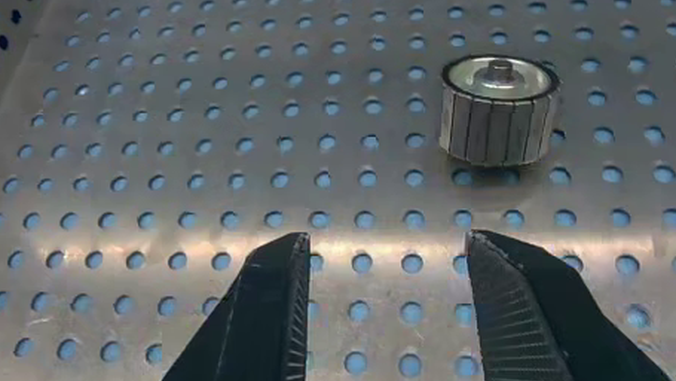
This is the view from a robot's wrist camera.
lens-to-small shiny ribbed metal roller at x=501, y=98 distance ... 7 inches
